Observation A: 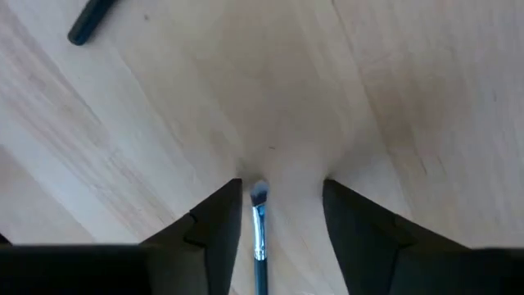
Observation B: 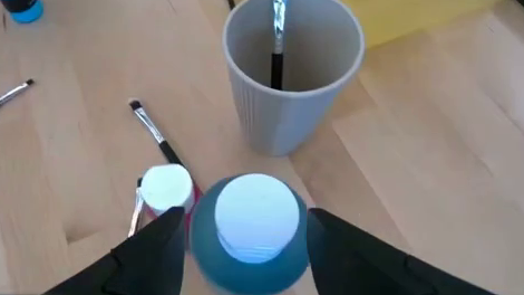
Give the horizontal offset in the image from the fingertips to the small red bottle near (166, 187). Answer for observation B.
Left 3.6 cm.
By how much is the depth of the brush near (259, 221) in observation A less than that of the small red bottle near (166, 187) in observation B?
7.8 cm.
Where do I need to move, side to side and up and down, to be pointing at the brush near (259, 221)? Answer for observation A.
Left 1.1 cm, down 1.2 cm.
